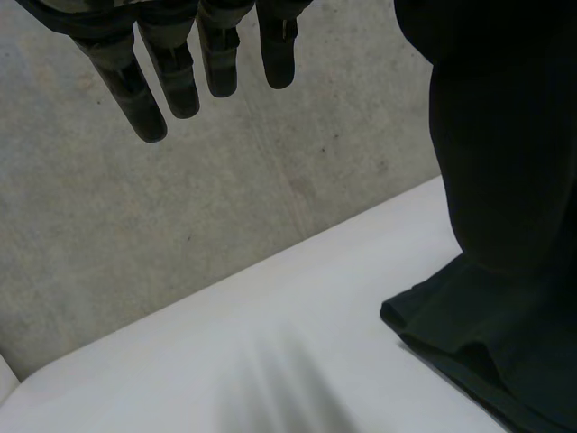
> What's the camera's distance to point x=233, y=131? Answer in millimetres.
Its depth is about 656 millimetres.
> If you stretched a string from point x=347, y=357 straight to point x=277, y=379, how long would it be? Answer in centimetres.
8.5 centimetres or so.
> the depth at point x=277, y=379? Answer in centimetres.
About 40.9 centimetres.
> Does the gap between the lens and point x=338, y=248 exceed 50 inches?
no
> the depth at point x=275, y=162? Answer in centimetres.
68.5 centimetres or so.
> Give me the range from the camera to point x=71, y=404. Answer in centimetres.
Around 48.7 centimetres.
